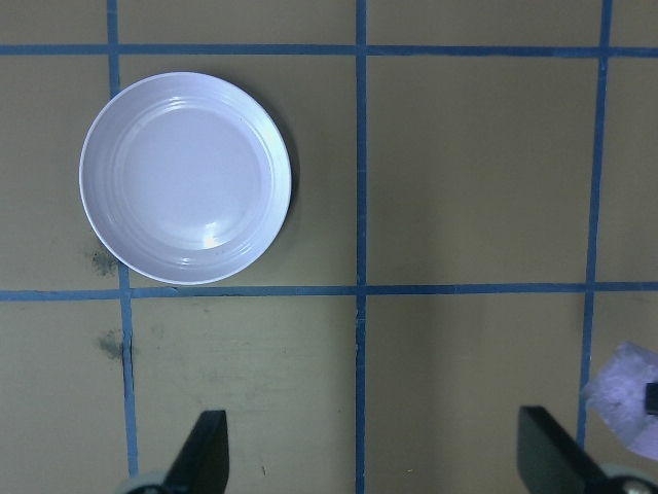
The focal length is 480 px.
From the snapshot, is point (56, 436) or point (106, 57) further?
point (56, 436)

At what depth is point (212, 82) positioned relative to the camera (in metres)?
0.445

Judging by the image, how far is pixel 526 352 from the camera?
1.645 feet

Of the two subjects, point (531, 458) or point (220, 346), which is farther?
point (220, 346)

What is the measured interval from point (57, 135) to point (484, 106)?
1.393ft

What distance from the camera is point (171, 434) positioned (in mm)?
499

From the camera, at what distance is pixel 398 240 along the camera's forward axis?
486 millimetres

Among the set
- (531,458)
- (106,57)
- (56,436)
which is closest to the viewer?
(531,458)

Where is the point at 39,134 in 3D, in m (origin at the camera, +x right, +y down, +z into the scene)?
(-0.290, -0.108, 0.466)

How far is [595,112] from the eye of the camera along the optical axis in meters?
0.479

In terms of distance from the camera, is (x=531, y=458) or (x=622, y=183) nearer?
(x=531, y=458)

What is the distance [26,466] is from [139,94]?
0.406 m

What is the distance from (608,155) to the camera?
48.4cm

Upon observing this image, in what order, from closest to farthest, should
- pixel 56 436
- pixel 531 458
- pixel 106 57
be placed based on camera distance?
pixel 531 458 < pixel 106 57 < pixel 56 436

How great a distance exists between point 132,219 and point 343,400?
0.284 metres

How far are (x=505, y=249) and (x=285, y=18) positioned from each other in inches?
12.55

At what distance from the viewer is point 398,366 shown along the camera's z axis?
49.9cm

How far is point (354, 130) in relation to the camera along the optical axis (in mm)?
474

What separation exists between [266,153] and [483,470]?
407mm

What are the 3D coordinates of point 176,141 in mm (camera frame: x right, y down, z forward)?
(-155, -101, 466)

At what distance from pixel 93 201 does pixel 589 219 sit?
19.49 inches

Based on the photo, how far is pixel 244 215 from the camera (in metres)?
0.476

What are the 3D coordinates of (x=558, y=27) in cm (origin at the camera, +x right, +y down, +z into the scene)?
(22.2, -21.5, 47.0)
